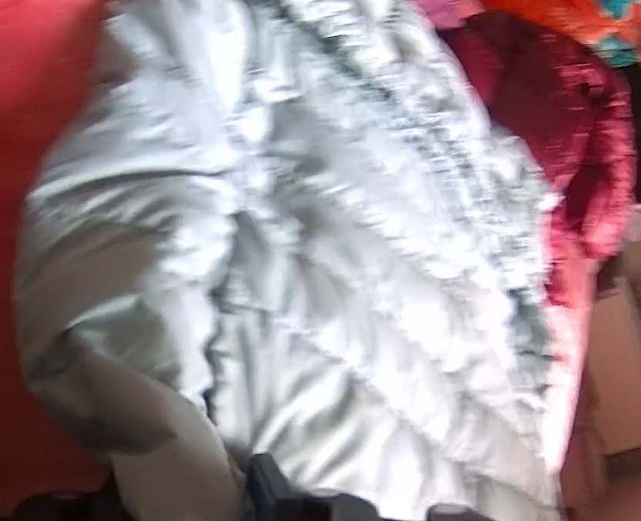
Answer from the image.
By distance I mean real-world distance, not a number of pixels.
[request] Distance between point (270, 509) and point (322, 11) please
Answer in a sentence.
[reply] The Euclidean distance from point (270, 509) to point (322, 11) measures 23.3 cm.
[request] Distance between point (280, 515) and point (159, 401) please
Answer in a sentence.
[reply] The Euclidean distance from point (280, 515) to point (159, 401) measures 3.5 cm.
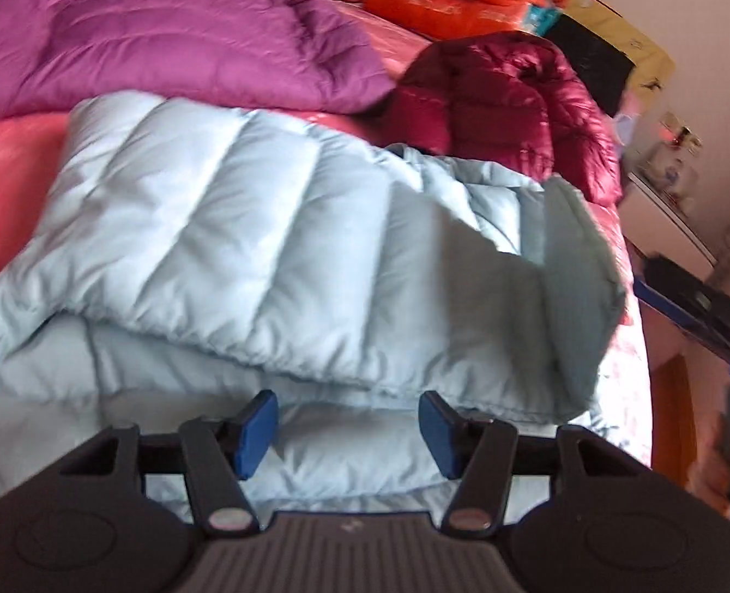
[request] Distance between point (53, 425) and point (158, 242) please
Answer in a sentence.
[reply] The Euclidean distance from point (53, 425) to point (158, 242) measures 8.4 cm.
[request] Distance between point (294, 109) and point (160, 36) please
Answer in a sentence.
[reply] The Euclidean distance from point (294, 109) to point (160, 36) measures 15.1 cm.
